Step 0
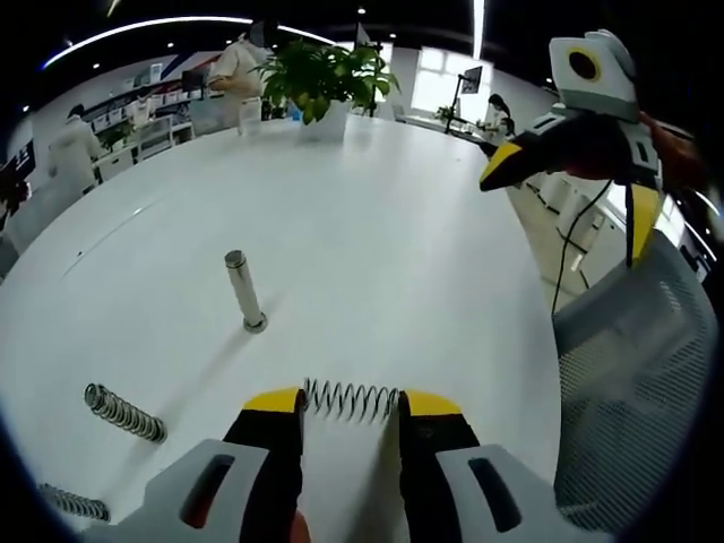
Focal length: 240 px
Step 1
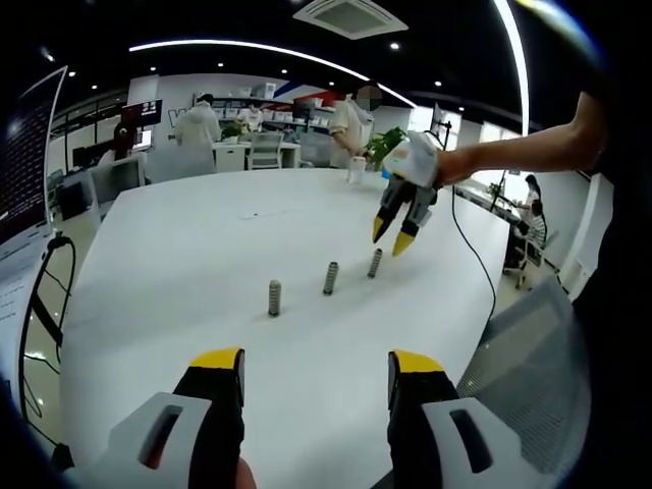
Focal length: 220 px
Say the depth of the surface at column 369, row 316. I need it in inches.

Approximately 12.4 inches.

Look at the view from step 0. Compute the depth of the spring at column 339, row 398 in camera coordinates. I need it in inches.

Approximately 4.8 inches.

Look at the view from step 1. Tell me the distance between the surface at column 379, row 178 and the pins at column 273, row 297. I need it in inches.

Approximately 53.8 inches.

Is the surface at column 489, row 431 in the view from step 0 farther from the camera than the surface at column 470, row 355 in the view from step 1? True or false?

False.

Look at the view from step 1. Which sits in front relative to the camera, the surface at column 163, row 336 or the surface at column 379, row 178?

The surface at column 163, row 336.

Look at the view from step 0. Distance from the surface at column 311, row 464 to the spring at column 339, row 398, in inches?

Approximately 1.6 inches.

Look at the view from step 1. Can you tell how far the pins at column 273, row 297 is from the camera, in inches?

Approximately 10.6 inches.

